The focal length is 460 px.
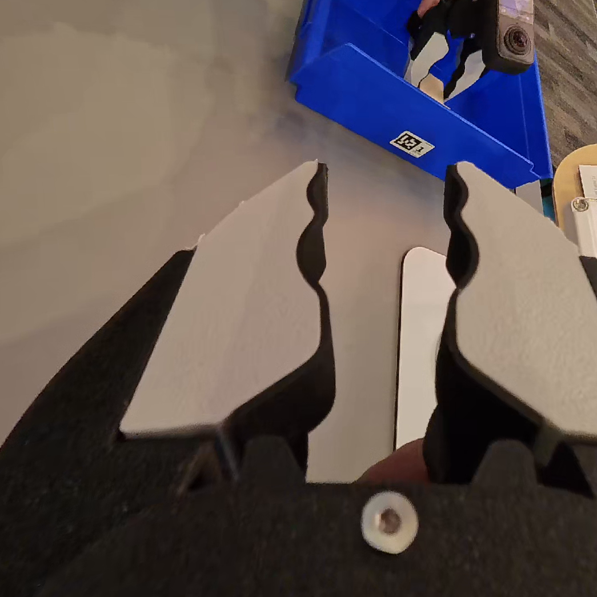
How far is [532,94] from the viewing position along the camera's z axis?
1.632 feet

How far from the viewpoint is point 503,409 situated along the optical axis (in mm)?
66

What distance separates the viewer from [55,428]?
7.3 centimetres

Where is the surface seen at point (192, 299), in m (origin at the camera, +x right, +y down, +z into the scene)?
(-0.017, -0.001, 0.087)

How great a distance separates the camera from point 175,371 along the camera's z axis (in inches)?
3.03

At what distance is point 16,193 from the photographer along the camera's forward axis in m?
0.315

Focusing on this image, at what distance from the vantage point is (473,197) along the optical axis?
10.0cm

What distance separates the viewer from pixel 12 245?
12.19 inches

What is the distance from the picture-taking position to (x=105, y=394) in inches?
2.98

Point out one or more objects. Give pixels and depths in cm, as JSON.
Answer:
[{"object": "tan board", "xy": [573, 179], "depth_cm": 34.1}, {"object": "bin", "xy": [372, 96], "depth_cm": 39.4}, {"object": "grey table", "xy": [45, 42], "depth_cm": 33.8}]

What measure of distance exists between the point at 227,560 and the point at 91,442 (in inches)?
1.04

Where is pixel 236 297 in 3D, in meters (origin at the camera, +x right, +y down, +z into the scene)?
(-0.010, -0.002, 0.086)
